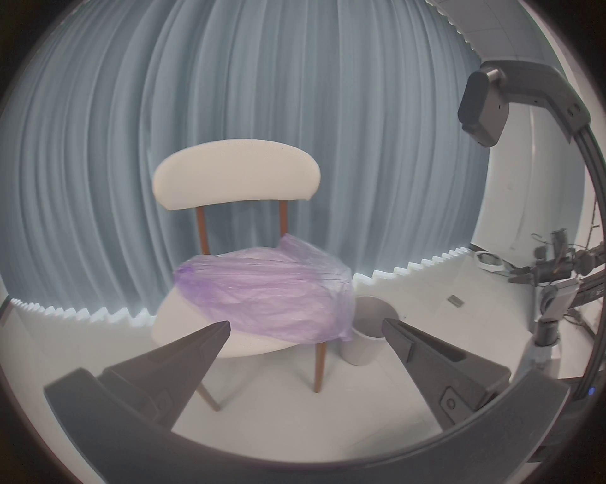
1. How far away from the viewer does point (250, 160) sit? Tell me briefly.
Looks like 40.5 cm.
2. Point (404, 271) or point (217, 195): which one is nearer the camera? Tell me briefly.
point (217, 195)
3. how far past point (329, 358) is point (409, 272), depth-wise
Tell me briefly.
Roughly 63.2 cm farther from the camera.
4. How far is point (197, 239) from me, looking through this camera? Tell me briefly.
That's 64.9 cm.
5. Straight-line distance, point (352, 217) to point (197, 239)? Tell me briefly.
approx 79.3 cm
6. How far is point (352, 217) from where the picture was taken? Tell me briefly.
Approximately 89.1 cm.
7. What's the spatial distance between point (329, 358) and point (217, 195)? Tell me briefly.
Roughly 76.0 cm in a straight line.
